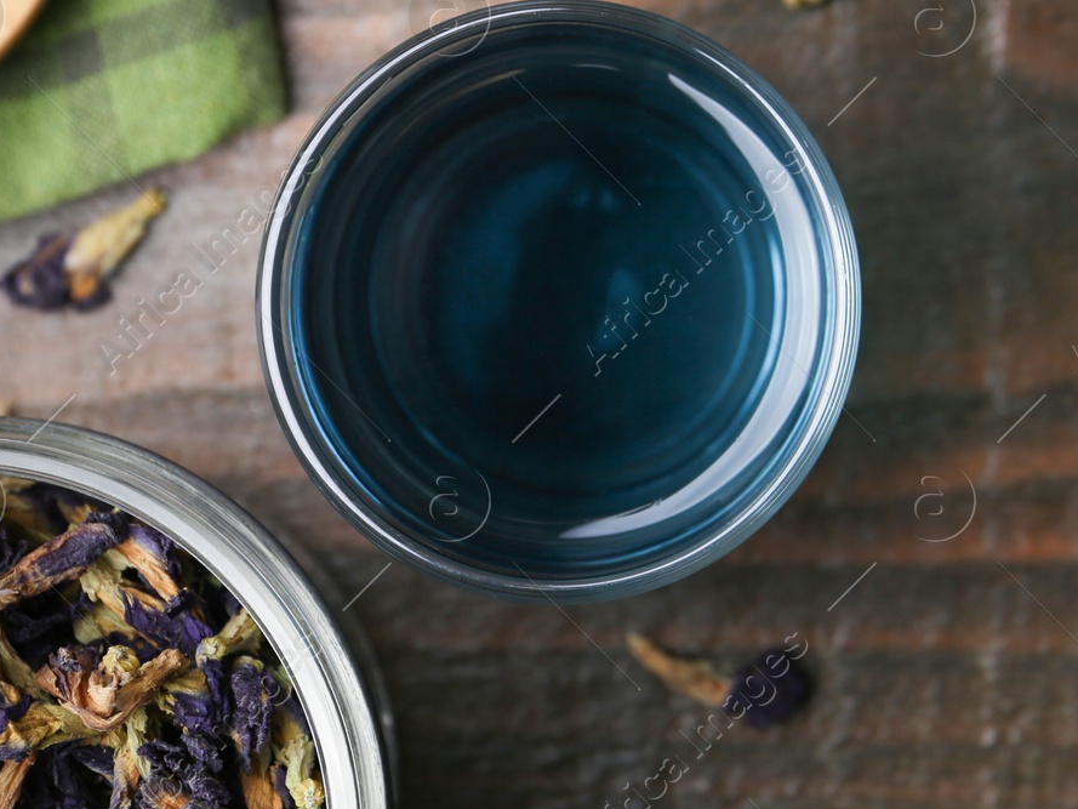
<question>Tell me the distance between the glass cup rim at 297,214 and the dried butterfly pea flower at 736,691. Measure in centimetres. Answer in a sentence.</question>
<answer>The distance from the glass cup rim at 297,214 to the dried butterfly pea flower at 736,691 is 9.9 cm.</answer>
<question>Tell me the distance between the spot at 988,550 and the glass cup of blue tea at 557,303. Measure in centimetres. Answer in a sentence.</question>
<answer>The distance from the spot at 988,550 to the glass cup of blue tea at 557,303 is 7.9 cm.</answer>
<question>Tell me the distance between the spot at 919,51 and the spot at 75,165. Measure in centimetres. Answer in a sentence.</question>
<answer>The distance from the spot at 919,51 to the spot at 75,165 is 12.5 cm.</answer>
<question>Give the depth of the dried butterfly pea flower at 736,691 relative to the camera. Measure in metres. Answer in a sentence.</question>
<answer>The distance between the lens and the dried butterfly pea flower at 736,691 is 0.291 m.</answer>
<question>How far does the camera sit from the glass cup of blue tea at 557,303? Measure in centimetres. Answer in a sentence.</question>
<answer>Seen from the camera, the glass cup of blue tea at 557,303 lies at a depth of 26.1 cm.</answer>
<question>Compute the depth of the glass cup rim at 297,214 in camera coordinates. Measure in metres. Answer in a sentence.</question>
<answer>Seen from the camera, the glass cup rim at 297,214 lies at a depth of 0.251 m.</answer>
